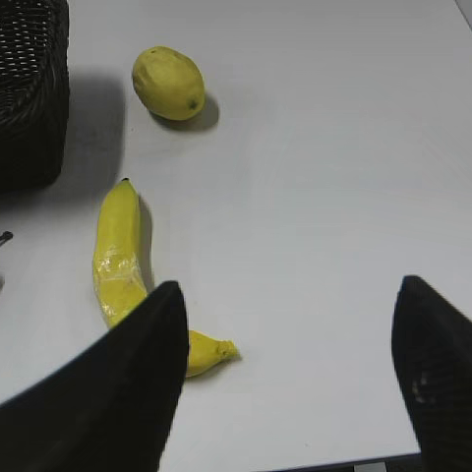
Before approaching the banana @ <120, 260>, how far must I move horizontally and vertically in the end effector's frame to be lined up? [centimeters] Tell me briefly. Move the gripper 12.3 cm left and 10.2 cm down.
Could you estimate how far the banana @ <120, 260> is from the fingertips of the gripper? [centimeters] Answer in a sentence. Right now, the banana @ <120, 260> is 26.8 cm from the gripper tips.
